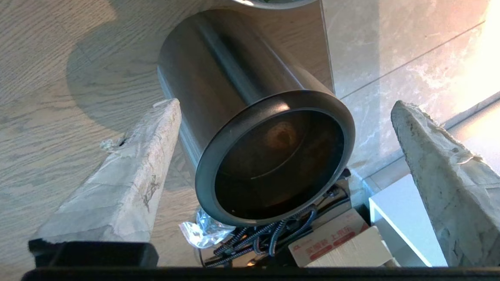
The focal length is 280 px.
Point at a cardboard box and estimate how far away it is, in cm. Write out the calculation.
Location: (347, 225)
Edge pixels: (293, 257), (361, 217)
Span in pixels = sqrt((361 - 293)^2 + (257 - 217)^2) = 79 px
True span ≈ 28.7 cm
Depth = focal length * true span / span in pixels = 280 * 28.7 / 79 = 101.7 cm
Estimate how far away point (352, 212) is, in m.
1.048
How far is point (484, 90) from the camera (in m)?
1.059
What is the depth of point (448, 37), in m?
0.796
